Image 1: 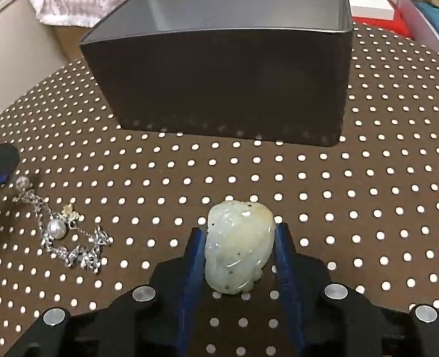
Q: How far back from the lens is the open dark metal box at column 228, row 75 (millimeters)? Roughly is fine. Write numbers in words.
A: One hundred thirty-five millimetres
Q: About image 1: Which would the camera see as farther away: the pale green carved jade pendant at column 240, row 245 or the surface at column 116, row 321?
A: The pale green carved jade pendant at column 240, row 245
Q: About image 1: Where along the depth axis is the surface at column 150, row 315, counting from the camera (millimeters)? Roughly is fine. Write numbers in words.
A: Seventy-four millimetres
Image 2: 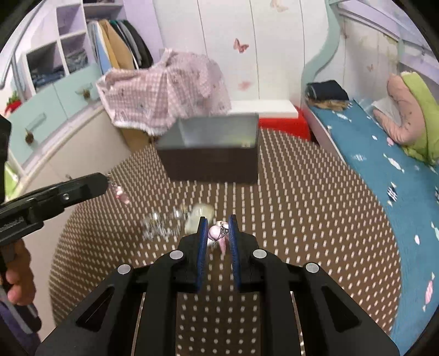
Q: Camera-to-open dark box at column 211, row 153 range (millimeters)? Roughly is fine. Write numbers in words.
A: Two hundred fifteen millimetres
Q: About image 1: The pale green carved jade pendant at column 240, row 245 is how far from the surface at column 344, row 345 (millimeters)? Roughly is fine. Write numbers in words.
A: Sixty-seven millimetres
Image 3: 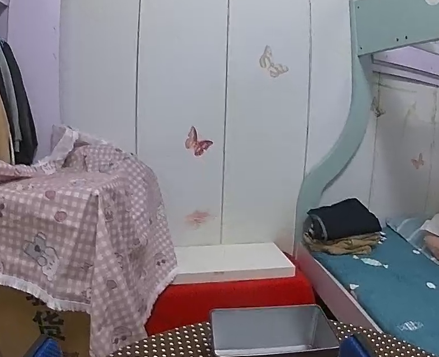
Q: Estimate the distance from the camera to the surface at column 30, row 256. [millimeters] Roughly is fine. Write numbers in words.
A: Eight hundred three millimetres
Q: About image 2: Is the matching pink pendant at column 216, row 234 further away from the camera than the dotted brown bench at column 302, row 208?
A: No
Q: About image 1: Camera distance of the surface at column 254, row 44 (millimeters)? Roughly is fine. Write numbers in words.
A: One hundred seventeen millimetres
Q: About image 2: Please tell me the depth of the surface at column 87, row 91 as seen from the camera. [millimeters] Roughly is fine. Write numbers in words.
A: Six hundred sixty-seven millimetres
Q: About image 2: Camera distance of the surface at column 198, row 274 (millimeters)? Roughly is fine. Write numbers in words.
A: Seventy millimetres
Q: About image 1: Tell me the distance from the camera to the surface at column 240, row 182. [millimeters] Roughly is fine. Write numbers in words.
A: One hundred fifty-two millimetres
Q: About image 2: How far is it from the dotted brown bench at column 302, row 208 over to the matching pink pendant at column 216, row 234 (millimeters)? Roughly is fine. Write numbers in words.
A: One hundred thirty-five millimetres
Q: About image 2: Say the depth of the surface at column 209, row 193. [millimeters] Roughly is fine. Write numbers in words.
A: Two hundred forty-three millimetres
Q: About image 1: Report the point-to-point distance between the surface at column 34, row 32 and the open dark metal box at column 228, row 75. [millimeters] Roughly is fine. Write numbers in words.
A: Nine hundred nine millimetres
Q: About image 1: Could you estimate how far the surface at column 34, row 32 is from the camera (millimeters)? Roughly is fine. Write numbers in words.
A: Seven hundred twelve millimetres
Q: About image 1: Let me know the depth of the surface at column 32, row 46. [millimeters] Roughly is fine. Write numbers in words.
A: Seven hundred twenty-seven millimetres
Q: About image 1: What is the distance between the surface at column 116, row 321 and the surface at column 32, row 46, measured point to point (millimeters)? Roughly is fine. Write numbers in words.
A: Nine hundred sixty-five millimetres
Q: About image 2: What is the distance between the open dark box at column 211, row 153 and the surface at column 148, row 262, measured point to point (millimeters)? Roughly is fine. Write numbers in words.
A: One hundred fifty-nine millimetres
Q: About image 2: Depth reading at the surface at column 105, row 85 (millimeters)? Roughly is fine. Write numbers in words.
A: Six hundred ninety-eight millimetres
